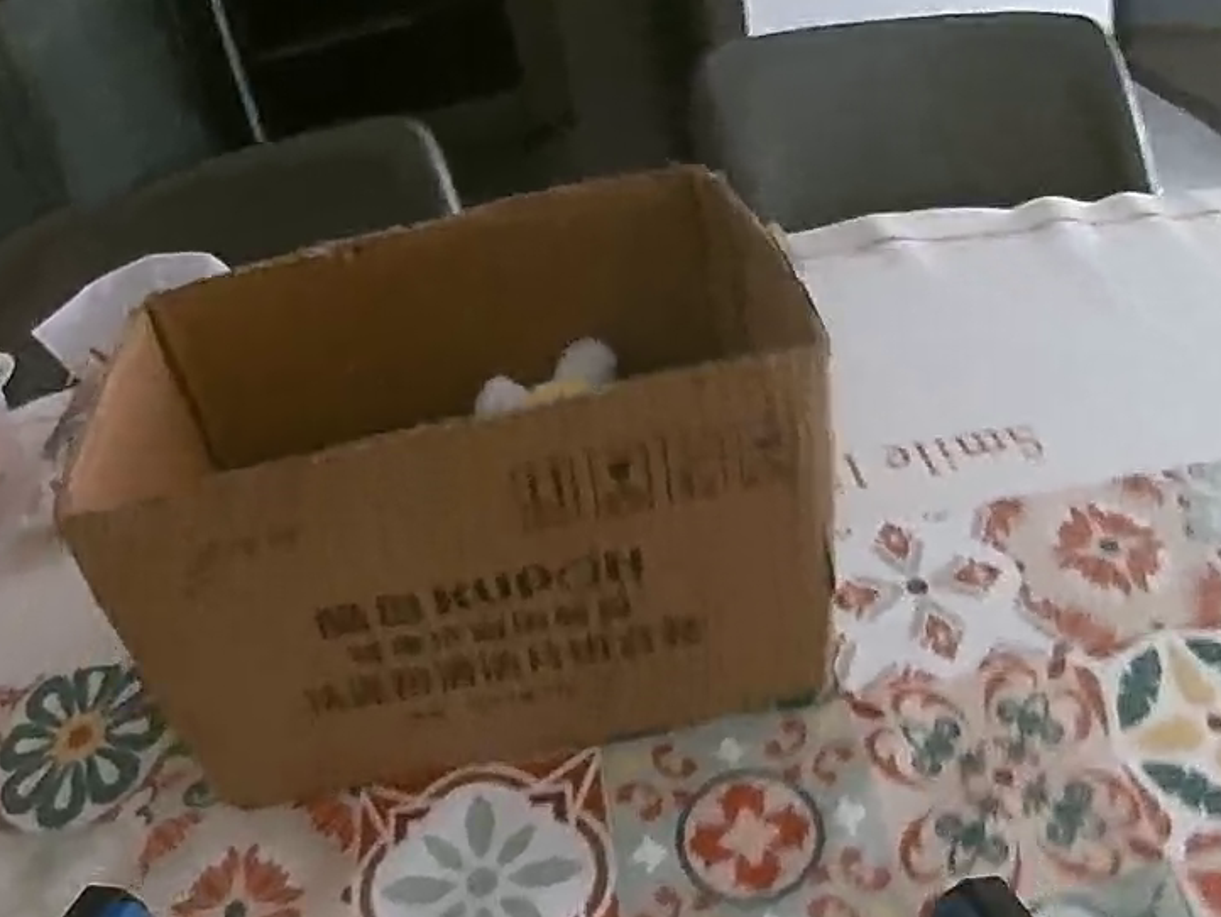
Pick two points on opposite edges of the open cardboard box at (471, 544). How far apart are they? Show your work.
Real size ≈ 21.4 cm
Opposite edges: (393, 231), (527, 769)
Size in the image = √((527 - 393)² + (769 - 231)²) = 554 px
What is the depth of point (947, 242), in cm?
60.9
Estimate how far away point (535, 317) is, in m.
0.414
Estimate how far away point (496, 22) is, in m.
1.503
